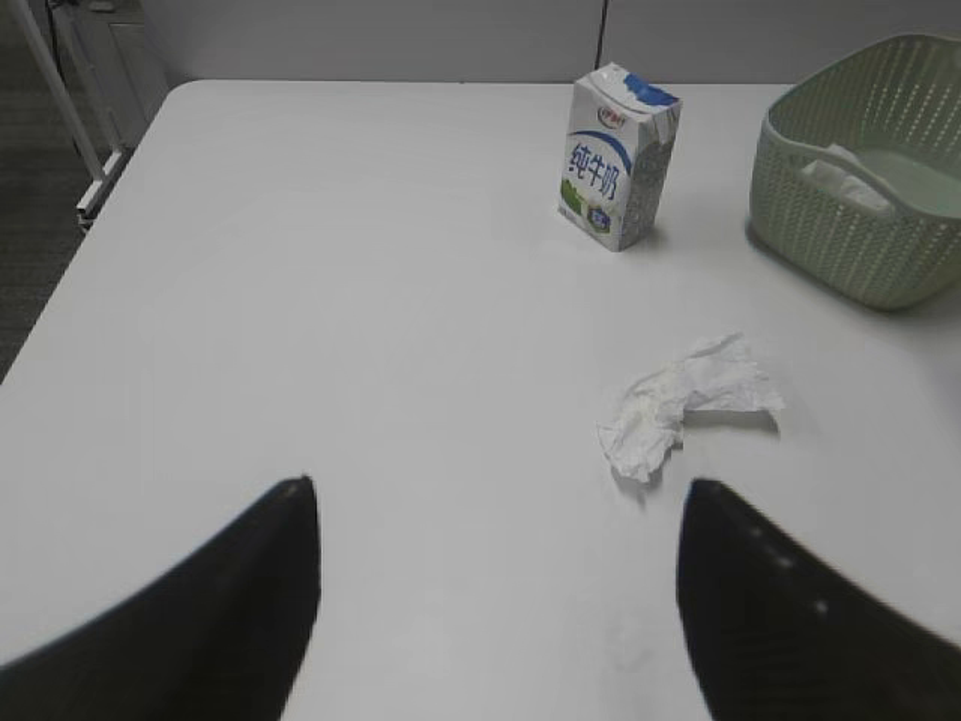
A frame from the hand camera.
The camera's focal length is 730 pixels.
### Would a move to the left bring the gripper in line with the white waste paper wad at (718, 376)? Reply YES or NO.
NO

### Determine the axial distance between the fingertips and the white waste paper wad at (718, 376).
The approach depth from the fingertips to the white waste paper wad at (718, 376) is about 295 mm.

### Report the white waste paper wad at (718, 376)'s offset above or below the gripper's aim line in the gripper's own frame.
For the arm to point straight at the white waste paper wad at (718, 376), its up/down shift in the gripper's own frame is 98 mm down.

